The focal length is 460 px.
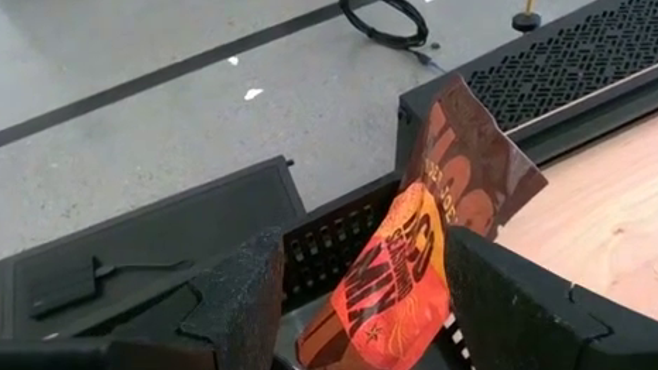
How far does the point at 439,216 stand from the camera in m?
0.14

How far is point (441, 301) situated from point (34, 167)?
4.952 feet

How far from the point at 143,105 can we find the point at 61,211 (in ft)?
1.32

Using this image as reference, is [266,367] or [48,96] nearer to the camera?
[266,367]

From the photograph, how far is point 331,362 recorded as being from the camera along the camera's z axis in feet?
0.56

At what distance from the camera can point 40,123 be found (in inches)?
56.12

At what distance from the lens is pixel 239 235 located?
0.61m

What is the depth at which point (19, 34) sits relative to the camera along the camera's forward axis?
1669mm

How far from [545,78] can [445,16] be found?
3.212ft

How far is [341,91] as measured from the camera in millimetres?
1376

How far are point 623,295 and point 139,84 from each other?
1.52 m

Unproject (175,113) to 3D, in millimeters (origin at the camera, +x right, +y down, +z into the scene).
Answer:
(-475, -222, 1395)

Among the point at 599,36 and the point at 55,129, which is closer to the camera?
the point at 599,36

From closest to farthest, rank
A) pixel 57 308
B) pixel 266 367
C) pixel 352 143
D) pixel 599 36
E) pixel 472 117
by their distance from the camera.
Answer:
pixel 266 367 → pixel 472 117 → pixel 57 308 → pixel 599 36 → pixel 352 143

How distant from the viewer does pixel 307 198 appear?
3.904ft

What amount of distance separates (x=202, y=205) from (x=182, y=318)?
0.60 m

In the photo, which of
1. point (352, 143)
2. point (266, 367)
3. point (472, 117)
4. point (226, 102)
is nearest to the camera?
point (266, 367)

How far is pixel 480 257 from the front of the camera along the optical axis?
0.289ft

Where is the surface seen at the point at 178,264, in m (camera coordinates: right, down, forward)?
(-0.197, 0.104, 0.599)

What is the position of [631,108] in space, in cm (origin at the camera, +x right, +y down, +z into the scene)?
(16.5, -4.2, 25.0)

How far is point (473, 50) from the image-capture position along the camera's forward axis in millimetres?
1416

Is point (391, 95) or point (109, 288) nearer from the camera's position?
point (109, 288)

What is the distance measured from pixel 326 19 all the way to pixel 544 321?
1595 millimetres
